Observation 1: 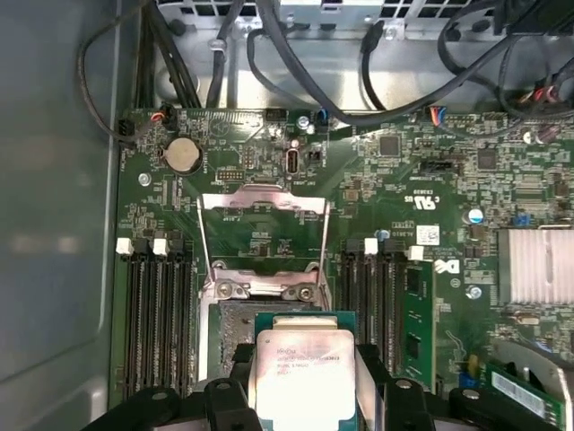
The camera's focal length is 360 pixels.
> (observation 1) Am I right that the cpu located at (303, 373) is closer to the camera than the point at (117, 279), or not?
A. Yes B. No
A
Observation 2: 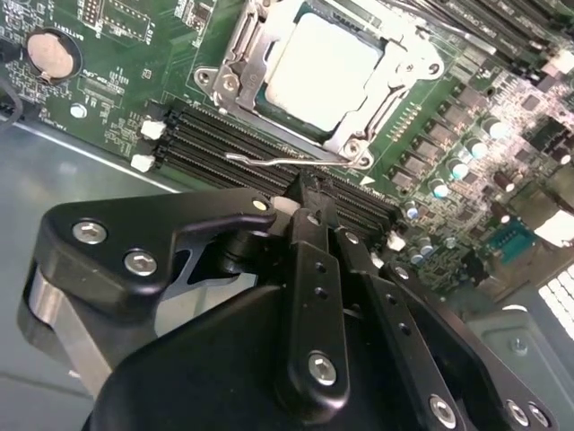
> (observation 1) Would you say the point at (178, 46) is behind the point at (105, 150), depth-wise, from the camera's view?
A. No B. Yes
B
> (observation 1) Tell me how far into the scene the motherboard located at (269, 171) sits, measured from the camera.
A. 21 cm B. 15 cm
A
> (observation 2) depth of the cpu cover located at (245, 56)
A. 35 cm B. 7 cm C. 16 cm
C
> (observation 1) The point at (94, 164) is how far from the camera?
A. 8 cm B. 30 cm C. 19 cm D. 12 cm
C
